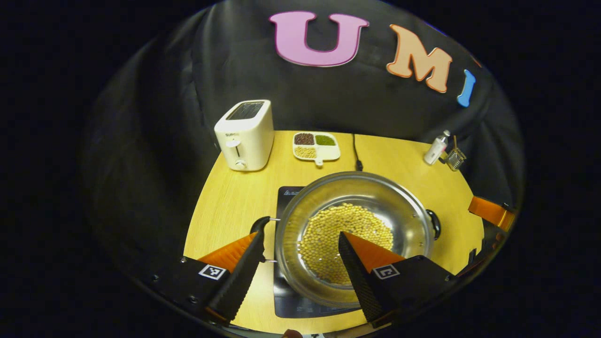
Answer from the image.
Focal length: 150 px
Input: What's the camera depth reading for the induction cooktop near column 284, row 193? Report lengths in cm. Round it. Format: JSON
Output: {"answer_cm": 32}
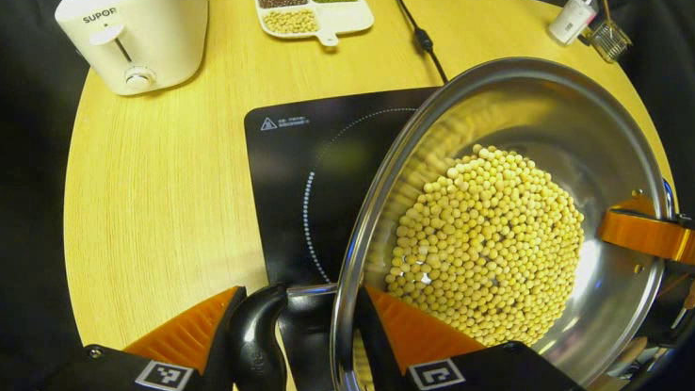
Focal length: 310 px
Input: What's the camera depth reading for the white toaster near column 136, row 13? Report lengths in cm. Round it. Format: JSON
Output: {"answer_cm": 16}
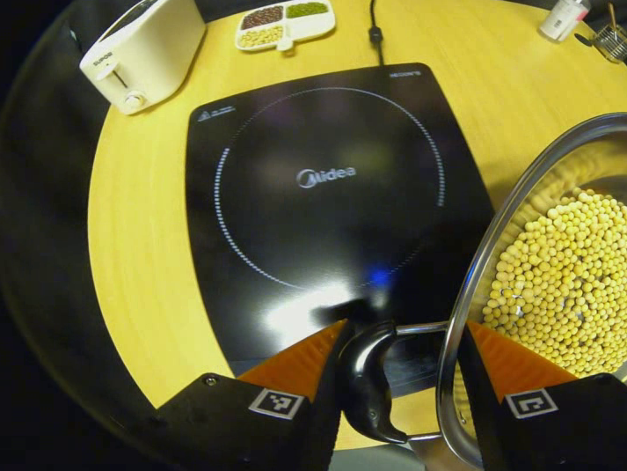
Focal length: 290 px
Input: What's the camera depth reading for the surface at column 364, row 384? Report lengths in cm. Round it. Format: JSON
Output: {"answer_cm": 11}
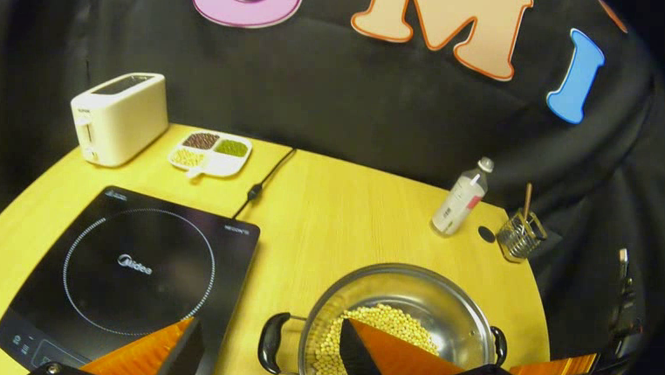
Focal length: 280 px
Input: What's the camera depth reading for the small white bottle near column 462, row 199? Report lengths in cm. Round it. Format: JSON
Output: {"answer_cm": 50}
